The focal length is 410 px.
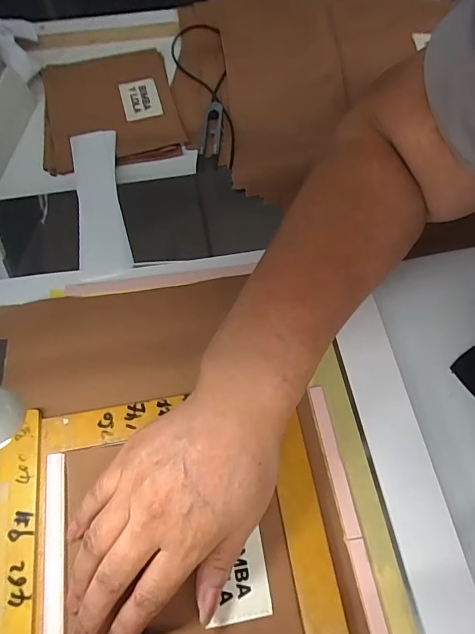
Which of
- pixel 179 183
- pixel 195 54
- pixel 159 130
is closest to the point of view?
pixel 179 183

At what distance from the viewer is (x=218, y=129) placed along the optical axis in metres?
0.435

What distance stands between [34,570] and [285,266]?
24.1 cm

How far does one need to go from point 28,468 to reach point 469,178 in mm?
336

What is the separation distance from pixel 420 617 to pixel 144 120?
1.625 ft

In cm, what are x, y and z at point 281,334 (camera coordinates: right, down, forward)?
(2.6, 1.1, 24.4)

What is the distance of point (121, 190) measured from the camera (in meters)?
0.389

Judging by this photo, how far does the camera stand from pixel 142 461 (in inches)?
9.40

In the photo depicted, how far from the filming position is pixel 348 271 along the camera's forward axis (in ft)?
0.843

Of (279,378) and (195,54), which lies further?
(195,54)

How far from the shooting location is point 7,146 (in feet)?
1.362

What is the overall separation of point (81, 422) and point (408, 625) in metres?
0.246

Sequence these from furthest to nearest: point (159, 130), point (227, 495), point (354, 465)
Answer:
1. point (159, 130)
2. point (354, 465)
3. point (227, 495)

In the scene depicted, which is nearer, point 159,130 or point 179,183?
point 179,183

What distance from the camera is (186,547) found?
219 mm

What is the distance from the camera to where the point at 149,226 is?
40.0cm

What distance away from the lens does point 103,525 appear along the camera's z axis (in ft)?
0.757

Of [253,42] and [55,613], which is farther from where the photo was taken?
[253,42]

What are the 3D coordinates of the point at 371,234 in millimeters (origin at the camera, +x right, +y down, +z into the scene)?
(85, -52, 257)

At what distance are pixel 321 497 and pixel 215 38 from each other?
0.524m

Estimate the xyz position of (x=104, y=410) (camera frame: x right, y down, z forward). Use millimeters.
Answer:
(-95, 67, 291)

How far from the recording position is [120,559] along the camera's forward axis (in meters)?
0.221

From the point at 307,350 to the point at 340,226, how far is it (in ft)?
0.264
